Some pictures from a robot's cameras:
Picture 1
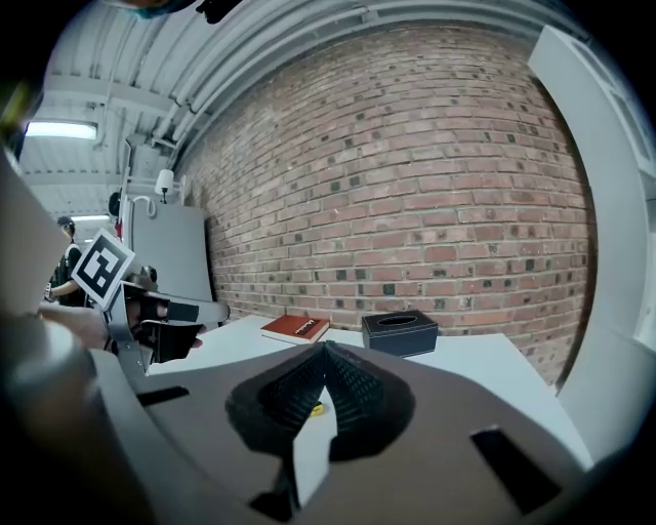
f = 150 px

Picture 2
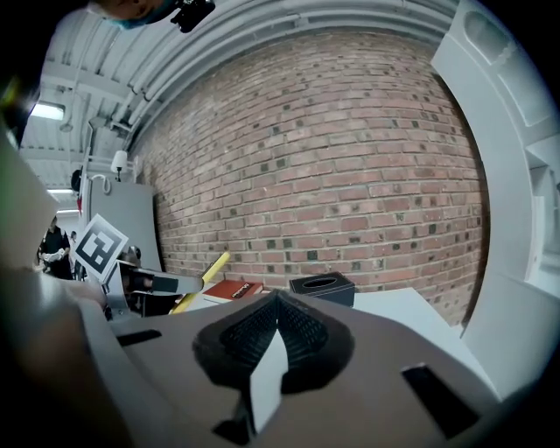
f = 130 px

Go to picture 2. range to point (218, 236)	0.667 meters.
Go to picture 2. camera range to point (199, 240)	0.717 meters.
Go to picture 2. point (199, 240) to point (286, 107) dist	0.862 meters.
